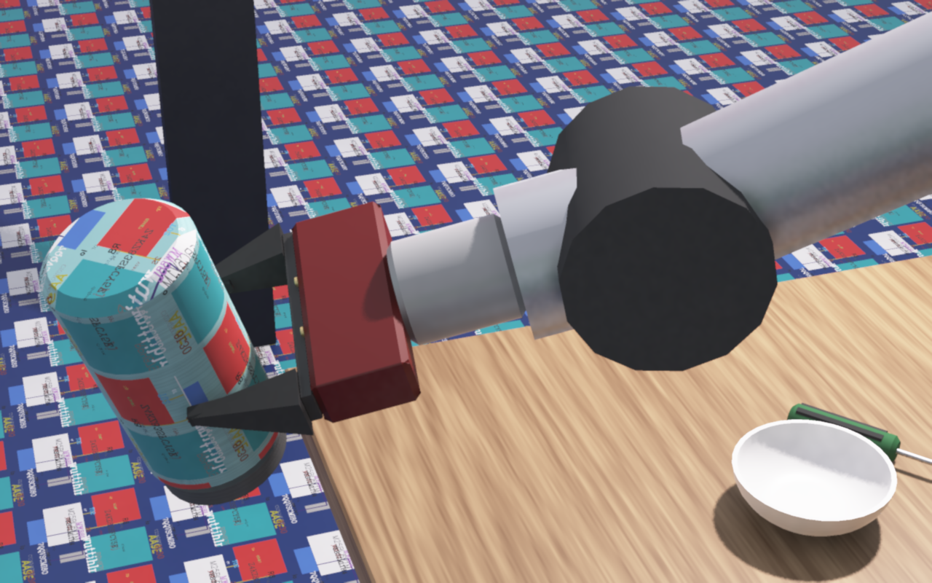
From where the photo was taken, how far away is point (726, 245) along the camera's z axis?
26.62 inches

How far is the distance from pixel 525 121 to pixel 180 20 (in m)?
1.149

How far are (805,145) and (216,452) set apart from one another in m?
0.312

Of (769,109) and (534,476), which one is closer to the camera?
(769,109)

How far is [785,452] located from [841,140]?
0.396 m

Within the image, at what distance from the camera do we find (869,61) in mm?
667

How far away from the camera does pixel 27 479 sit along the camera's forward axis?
2132 mm

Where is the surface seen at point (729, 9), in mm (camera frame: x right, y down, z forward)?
(633, -676, 3676)

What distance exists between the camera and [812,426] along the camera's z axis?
1015 mm

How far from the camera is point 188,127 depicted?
219.0 centimetres

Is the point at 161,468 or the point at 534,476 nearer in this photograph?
the point at 161,468

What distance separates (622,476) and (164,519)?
118.0cm

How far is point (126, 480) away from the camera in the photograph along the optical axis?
6.999ft

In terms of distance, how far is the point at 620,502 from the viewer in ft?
3.258

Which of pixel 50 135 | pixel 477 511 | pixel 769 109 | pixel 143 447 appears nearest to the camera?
pixel 769 109

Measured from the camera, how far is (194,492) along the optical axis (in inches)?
30.11

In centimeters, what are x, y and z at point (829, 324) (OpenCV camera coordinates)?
(27.9, 2.5, 117.6)

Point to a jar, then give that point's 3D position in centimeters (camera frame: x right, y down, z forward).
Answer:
(160,343), at (-13.6, 2.3, 68.3)
